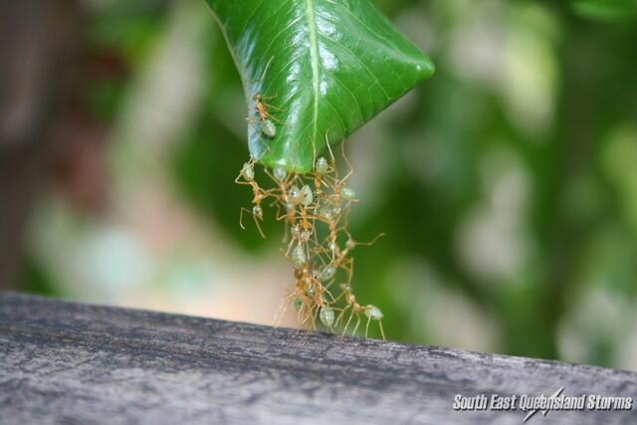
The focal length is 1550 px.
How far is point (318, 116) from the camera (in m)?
0.204
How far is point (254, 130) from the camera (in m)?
0.204
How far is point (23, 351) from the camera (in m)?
0.198
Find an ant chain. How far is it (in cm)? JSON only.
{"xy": [315, 244], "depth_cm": 24.1}
